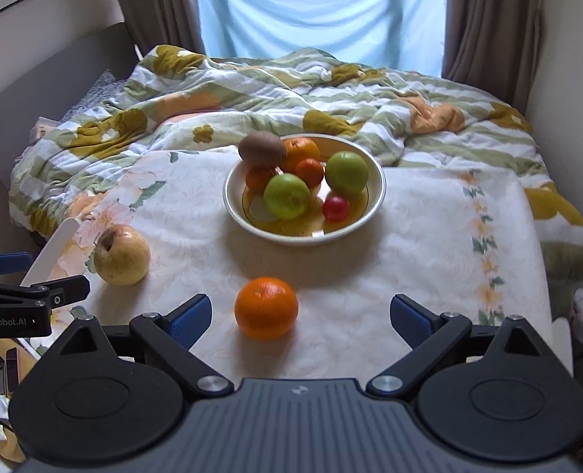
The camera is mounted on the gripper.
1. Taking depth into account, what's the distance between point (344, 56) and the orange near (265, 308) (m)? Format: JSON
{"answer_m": 1.46}
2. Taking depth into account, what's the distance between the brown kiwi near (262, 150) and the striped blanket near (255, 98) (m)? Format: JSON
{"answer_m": 0.68}
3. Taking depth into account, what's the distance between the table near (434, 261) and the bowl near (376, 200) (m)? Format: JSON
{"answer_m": 0.09}
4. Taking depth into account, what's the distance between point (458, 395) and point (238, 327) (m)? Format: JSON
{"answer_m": 0.24}
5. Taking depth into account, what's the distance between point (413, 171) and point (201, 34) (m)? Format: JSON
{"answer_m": 1.46}
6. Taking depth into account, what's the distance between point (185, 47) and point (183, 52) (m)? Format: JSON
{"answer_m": 0.41}
